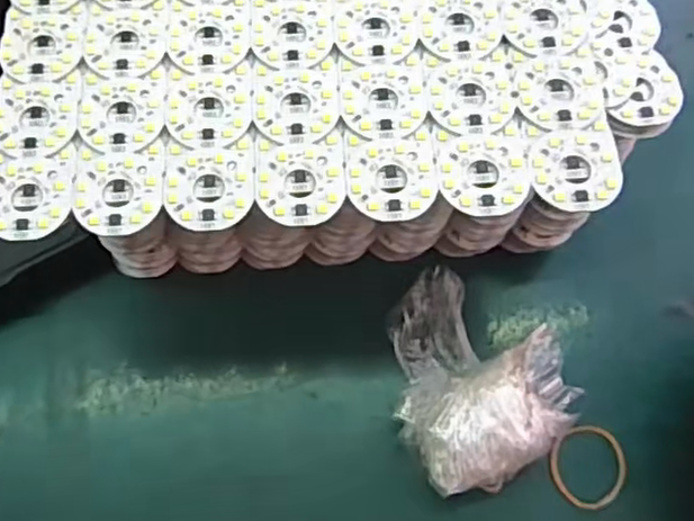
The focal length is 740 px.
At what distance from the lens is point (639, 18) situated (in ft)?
0.964

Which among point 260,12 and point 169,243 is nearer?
point 260,12

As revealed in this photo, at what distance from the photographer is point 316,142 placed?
0.835 ft

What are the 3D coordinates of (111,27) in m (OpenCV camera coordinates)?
(-0.088, -0.087, 0.267)

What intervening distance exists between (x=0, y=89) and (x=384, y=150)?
13.9 centimetres

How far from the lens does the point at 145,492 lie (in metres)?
0.318

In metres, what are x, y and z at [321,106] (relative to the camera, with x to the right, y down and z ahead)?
(-0.010, -0.055, 0.260)

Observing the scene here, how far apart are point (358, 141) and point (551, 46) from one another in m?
0.081

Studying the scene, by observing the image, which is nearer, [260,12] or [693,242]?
[260,12]

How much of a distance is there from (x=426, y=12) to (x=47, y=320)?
0.747 ft

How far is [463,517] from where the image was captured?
0.321 meters

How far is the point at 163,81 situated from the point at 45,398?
0.163 metres

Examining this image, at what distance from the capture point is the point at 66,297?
14.10 inches

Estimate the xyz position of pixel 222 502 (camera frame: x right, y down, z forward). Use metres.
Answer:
(-0.056, 0.105, 0.319)

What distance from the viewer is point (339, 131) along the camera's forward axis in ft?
0.843

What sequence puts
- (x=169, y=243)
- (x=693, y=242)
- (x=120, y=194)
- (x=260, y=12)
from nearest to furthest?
(x=120, y=194) < (x=260, y=12) < (x=169, y=243) < (x=693, y=242)

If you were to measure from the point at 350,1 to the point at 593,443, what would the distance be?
21.4 centimetres

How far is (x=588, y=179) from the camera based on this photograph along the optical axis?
0.836 ft

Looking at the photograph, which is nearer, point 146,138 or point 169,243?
point 146,138

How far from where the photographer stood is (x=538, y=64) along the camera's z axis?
0.270 metres

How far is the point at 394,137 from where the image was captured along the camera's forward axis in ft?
0.842

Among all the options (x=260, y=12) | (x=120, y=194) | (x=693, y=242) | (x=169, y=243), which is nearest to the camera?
(x=120, y=194)

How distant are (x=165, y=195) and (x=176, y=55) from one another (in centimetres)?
5.6
